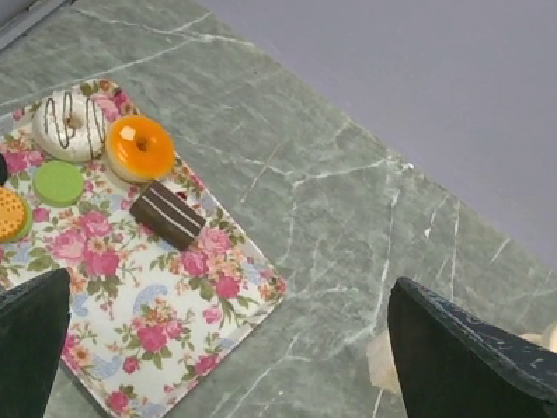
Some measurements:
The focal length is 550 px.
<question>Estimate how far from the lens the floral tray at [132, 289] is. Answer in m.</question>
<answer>0.484 m</answer>
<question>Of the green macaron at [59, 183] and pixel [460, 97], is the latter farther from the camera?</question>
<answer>yes</answer>
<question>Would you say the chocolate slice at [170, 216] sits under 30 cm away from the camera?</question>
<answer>no</answer>
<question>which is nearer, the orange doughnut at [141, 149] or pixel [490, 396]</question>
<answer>pixel [490, 396]</answer>
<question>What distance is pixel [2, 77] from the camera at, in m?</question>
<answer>0.523 m</answer>
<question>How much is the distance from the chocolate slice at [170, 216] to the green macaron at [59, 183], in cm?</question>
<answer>10.5 cm</answer>
